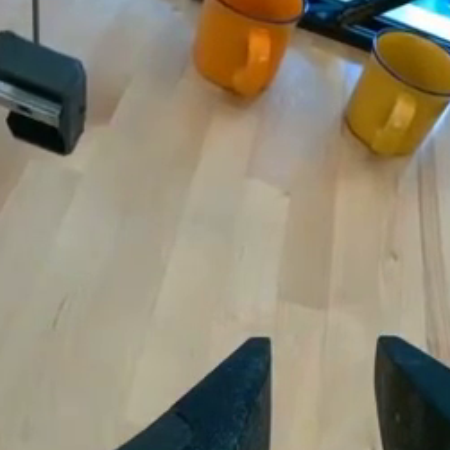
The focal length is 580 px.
* **depth to the handle seen at [251, 77]:** 0.62 m.
* **object length the mug seen at [391, 117]:** 0.14 m.
* **width (the mug seen at [391, 117]):** 0.09 m.
* **the mug seen at [391, 117] depth (from camera):** 0.60 m.
* **straight-line distance the mug seen at [391, 117] to the handle seen at [251, 77]:** 0.15 m.
